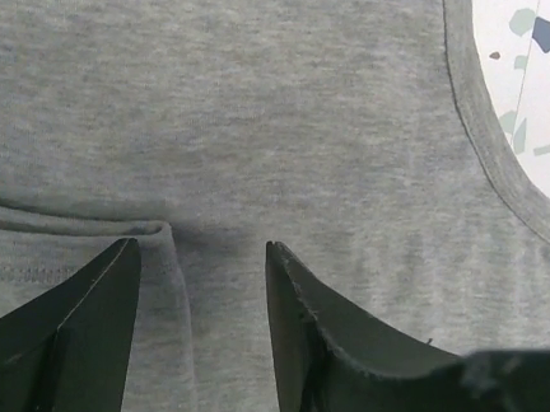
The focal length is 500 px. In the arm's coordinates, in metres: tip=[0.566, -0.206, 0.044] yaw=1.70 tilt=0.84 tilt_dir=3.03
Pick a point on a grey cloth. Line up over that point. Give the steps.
Grey cloth: pixel (210, 60)
Spot straight below the gripper: (185, 238)
Offset right in the picture ≈ 0.009 m
Offset up in the picture ≈ 0.060 m
Picture right, in the arm's axes = (cos(yaw), sin(yaw)) = (cos(1.70), sin(1.70)) = (-0.129, 0.992)
Picture up, in the arm's axes = (-sin(yaw), cos(yaw)) = (-0.992, -0.129)
Move = offset right × picture right + offset up × picture up = 0.009 × (-0.129, 0.992) + 0.060 × (-0.992, -0.129) = (-0.061, 0.001) m
Goal = tip + move = (0.566, -0.206) + (-0.061, 0.001) = (0.505, -0.205) m
Distance to move = √((-0.061)² + 0.001²) = 0.061 m
Already lined up (within 0.02 m)? 0.061 ≥ 0.02, so no
